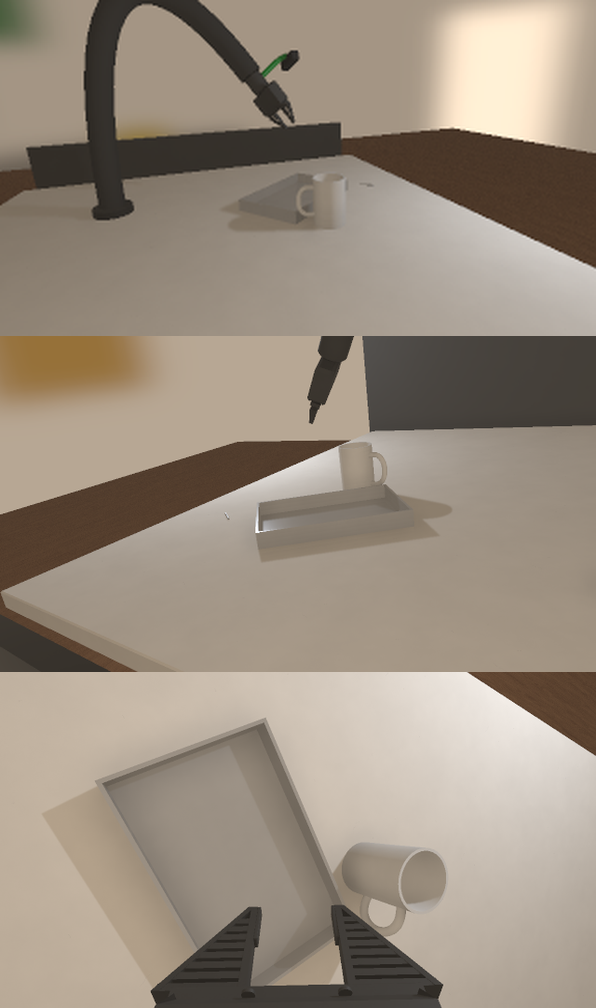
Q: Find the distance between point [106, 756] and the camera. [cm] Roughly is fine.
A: Around 28cm.
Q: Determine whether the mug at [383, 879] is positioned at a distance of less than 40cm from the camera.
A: Yes.
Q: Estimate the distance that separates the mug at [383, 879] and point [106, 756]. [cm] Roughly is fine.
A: Around 29cm.
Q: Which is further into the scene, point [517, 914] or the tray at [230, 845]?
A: Point [517, 914].
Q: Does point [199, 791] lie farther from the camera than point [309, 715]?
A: No.
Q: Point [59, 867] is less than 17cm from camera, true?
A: No.
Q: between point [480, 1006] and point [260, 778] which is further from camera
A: Point [480, 1006].
